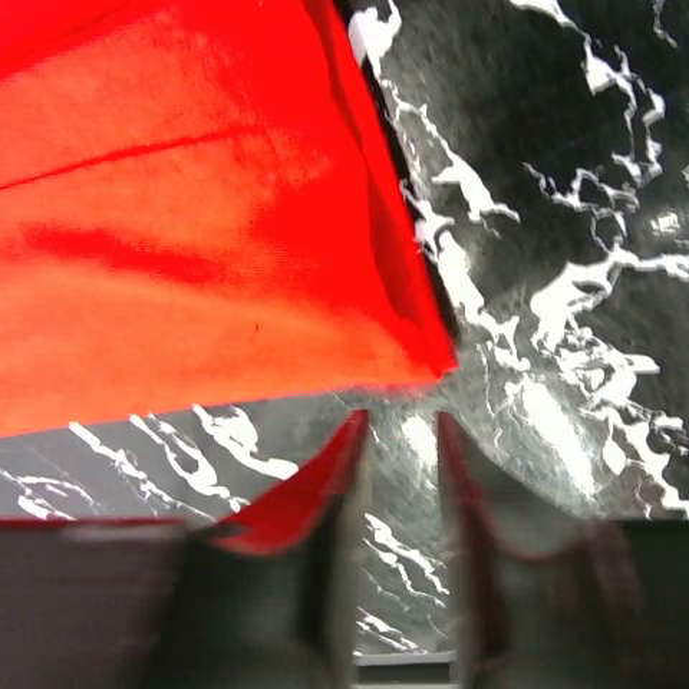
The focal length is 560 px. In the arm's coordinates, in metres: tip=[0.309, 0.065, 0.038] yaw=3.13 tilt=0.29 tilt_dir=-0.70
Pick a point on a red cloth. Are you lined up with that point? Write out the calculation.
Red cloth: pixel (177, 226)
Where the gripper would land: (420, 362)
Gap right in the image ≈ -0.067 m
Gap up in the image ≈ 0.039 m
Image right, in the arm's axes = (cos(yaw), sin(yaw)) = (cos(3.13), sin(3.13)) = (-1.000, 0.012)
Image up, in the arm's axes = (-sin(yaw), cos(yaw)) = (-0.012, -1.000)
Move = gap right × image right + gap up × image up = -0.067 × (-1.000, 0.012) + 0.039 × (-0.012, -1.000) = (0.067, -0.040) m
Goal = tip + move = (0.309, 0.065) + (0.067, -0.040) = (0.376, 0.025) m
Length of the move = √(0.067² + (-0.040)²) = 0.078 m
Lined up (within 0.02 m)? 0.078 ≥ 0.02, so no
